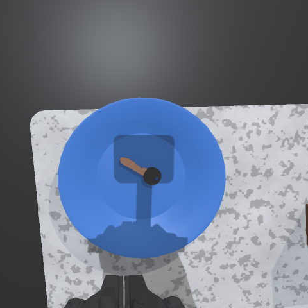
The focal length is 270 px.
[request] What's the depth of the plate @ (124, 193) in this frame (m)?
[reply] 0.303 m.
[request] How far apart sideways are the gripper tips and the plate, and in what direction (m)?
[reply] Right 0.001 m.
